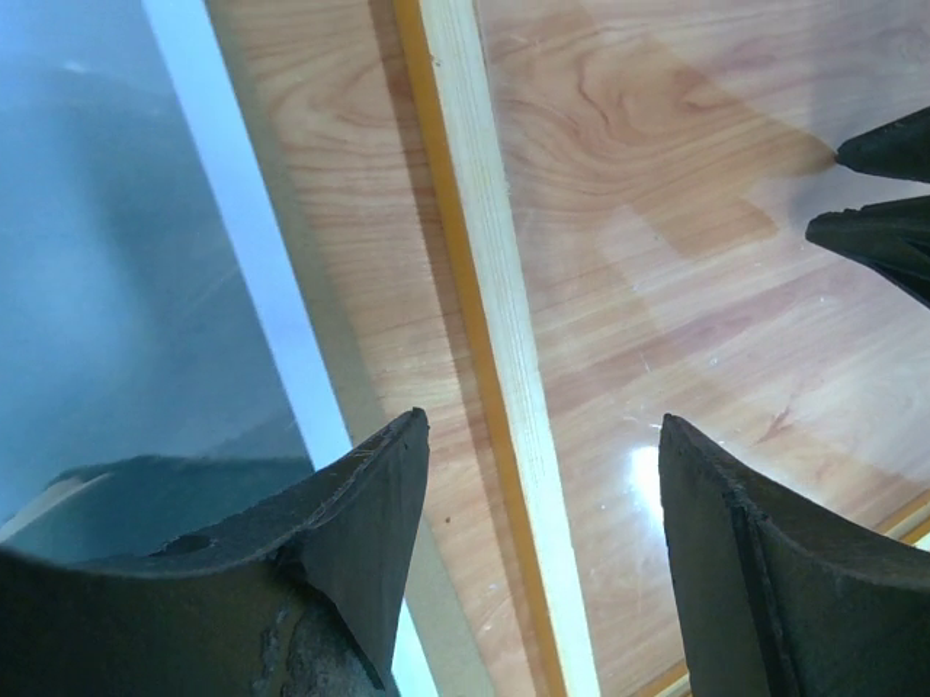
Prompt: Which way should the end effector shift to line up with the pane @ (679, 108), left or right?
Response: right

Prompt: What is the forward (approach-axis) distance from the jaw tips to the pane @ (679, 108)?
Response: 12.9 centimetres

